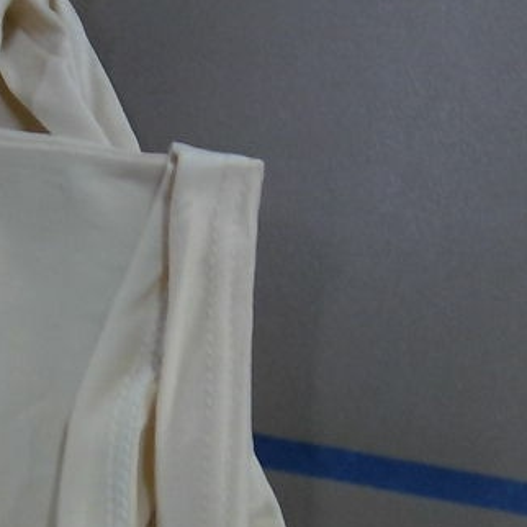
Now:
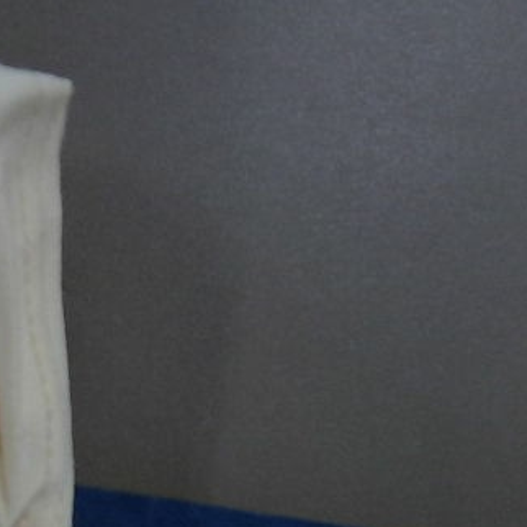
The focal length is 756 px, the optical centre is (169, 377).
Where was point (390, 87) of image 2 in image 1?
[479, 175]
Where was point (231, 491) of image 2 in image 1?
[375, 443]
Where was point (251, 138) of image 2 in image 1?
[385, 208]
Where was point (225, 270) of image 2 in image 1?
[369, 295]
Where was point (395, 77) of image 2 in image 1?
[482, 168]
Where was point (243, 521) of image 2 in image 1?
[383, 463]
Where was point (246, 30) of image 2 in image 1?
[381, 138]
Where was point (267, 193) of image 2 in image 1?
[397, 244]
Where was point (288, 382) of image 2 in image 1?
[413, 369]
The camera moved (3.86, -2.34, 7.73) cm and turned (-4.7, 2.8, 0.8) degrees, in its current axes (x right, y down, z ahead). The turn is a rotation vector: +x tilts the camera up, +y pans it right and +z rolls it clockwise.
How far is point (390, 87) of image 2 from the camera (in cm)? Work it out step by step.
In image 1: (479, 175)
Lens distortion: small
With the camera's turn undone = (479, 175) rotated by (4.7, -2.8, -0.8) degrees = (441, 107)
Parallax in x = 441 − 390 = 51 px
Pixels from centre = 441 − 169 = 272 px
Depth = (focal length × move right − pixels from centre × move ahead) / parallax = (756 × 3.86 − 272 × 7.73) / 51 = (2918.16 − 2102.56) / 51 = 815.6 / 51 = 16.0 cm
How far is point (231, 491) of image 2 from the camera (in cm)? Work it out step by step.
In image 1: (375, 443)
Lens distortion: small
With the camera's turn undone = (375, 443) rotated by (4.7, -2.8, -0.8) degrees = (336, 378)
Parallax in y = 378 − 491 = -113 px
Pixels from centre = 378 − 377 = 1 px
Depth = (focal length × move down − pixels from centre × move ahead) / parallax = (756 × (-2.34) − 1 × 7.73) / (-113) = (-1769.04 − 7.73) / (-113) = -1776.77 / (-113) = 15.7 cm
